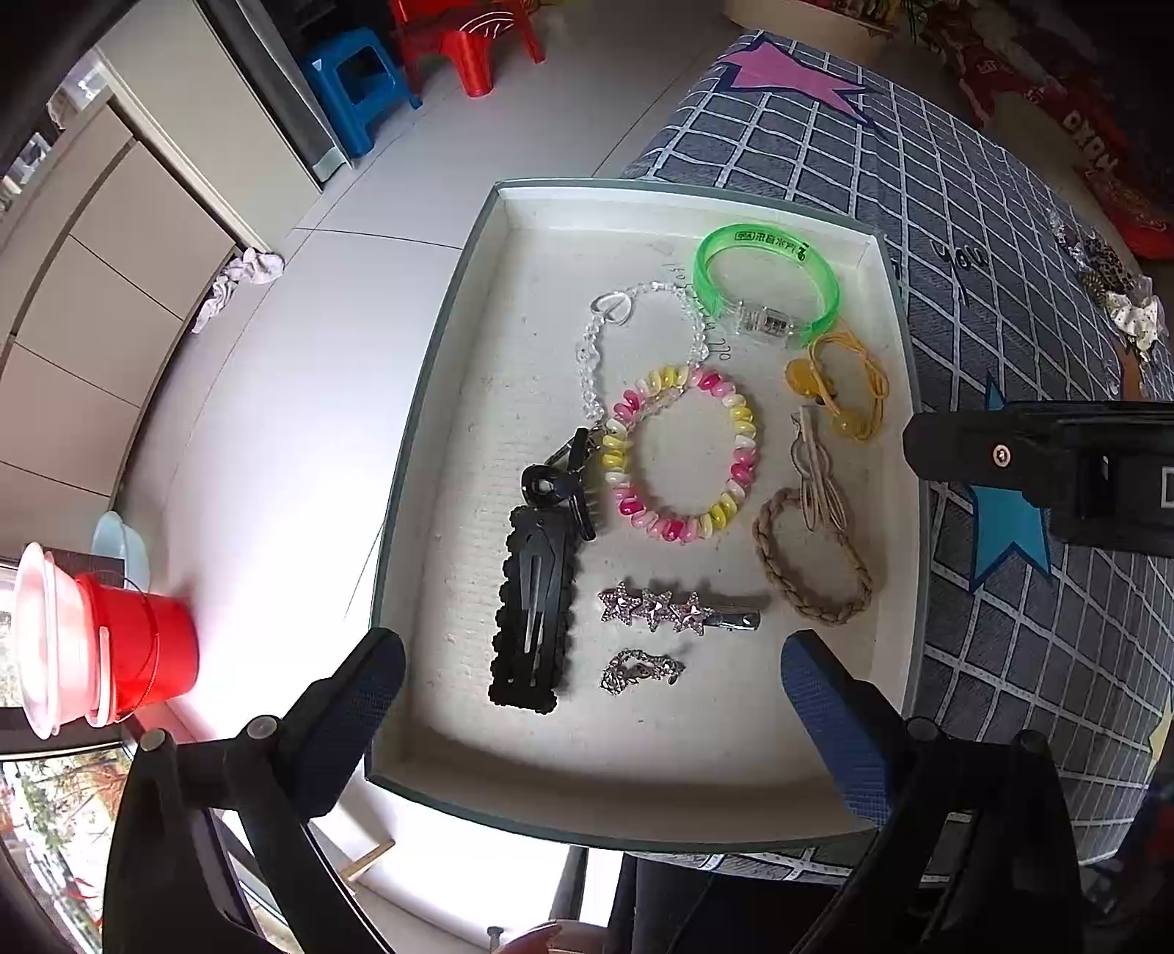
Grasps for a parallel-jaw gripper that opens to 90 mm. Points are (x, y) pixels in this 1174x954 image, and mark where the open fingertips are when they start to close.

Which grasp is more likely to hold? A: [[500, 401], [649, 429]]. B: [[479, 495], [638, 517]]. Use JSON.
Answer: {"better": "B", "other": "slips"}

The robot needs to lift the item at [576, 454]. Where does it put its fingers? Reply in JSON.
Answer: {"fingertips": [[492, 492], [627, 531]]}

